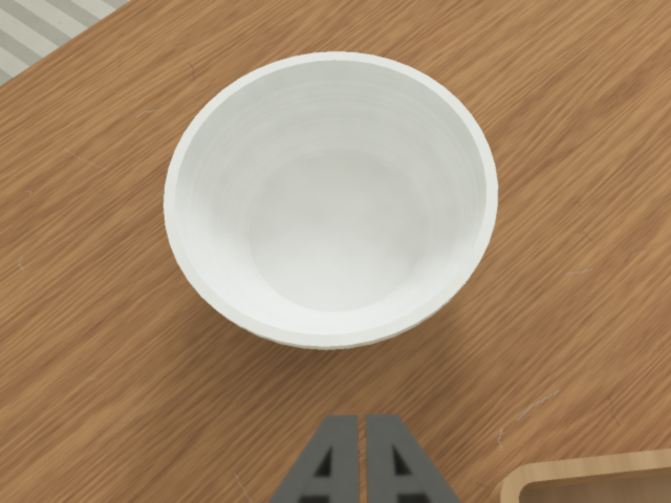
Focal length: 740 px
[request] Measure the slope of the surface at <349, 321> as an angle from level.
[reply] 48 degrees
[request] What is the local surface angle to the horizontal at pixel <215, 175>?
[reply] 59 degrees
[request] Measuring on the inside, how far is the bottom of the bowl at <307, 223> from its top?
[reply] 3.4 centimeters
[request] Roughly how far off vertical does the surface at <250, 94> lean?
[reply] 12 degrees
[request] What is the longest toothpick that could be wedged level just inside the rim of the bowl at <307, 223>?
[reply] 10.6 centimeters
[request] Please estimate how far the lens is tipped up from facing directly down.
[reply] 24 degrees
